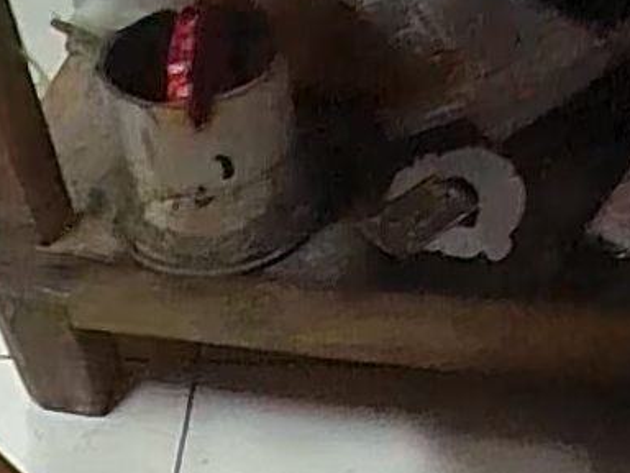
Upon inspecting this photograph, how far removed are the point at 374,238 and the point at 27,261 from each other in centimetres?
17.4

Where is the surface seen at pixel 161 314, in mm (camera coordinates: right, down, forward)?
(-78, 40, 491)

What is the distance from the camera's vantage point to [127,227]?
1.524ft

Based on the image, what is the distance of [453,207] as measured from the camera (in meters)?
0.483

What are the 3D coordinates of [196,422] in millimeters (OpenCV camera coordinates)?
(-69, 108, 559)

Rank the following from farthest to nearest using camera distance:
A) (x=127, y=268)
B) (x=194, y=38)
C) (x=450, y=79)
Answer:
1. (x=450, y=79)
2. (x=127, y=268)
3. (x=194, y=38)

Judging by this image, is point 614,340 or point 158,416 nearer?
point 614,340

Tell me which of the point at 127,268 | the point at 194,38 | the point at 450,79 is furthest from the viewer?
the point at 450,79

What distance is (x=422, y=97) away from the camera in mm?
519

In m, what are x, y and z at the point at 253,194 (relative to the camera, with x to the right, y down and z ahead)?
(-0.028, -0.019, 0.433)

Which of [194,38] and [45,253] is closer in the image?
[194,38]

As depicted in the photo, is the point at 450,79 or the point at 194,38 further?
the point at 450,79

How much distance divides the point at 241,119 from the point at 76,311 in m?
0.160

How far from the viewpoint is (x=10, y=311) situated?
512 millimetres

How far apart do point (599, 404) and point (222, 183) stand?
8.37 inches

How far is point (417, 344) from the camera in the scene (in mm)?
469

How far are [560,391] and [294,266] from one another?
5.62 inches

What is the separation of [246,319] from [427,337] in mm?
89

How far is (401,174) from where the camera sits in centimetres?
50.6

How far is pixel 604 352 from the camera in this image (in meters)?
0.460

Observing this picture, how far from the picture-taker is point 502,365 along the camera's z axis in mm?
472

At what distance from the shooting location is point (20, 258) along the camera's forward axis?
0.481m
